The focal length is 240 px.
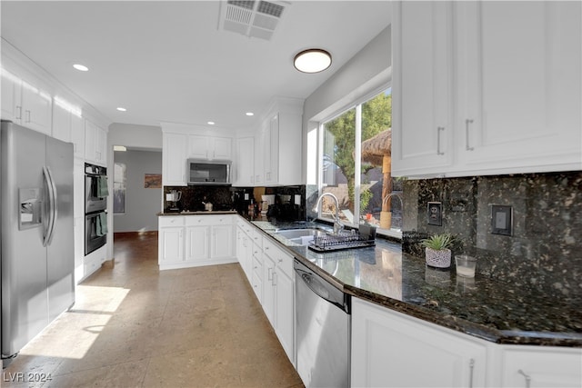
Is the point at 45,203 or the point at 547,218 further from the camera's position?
the point at 45,203

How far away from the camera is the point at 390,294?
96 centimetres

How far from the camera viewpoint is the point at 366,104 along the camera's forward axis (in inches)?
89.2

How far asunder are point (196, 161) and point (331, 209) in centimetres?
278

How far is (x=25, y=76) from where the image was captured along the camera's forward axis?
7.38ft

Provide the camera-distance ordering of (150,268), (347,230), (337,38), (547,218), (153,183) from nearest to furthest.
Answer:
(547,218) → (337,38) → (347,230) → (150,268) → (153,183)

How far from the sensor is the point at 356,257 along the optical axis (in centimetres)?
148

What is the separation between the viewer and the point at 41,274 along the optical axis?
2.11 m

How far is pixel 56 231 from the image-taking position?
90.4 inches

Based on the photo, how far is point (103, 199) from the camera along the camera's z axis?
3.95 metres

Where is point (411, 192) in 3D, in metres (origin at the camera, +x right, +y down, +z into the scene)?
(0.77, -0.01, 1.56)

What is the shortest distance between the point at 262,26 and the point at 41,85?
96.8 inches

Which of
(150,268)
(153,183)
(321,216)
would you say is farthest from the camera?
(153,183)

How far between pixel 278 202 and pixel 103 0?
3037mm

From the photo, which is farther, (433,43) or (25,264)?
(25,264)

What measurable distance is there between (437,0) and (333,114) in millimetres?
1709

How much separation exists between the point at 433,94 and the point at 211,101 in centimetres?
282

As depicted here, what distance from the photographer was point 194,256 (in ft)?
13.5

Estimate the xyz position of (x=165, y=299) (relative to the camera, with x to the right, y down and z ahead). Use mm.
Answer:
(-1491, 1258, 2908)

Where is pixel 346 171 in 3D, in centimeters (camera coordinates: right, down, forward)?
(59, -24, 257)

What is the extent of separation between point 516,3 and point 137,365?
2860 mm

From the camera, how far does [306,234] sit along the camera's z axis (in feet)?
8.24

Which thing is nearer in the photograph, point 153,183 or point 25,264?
point 25,264
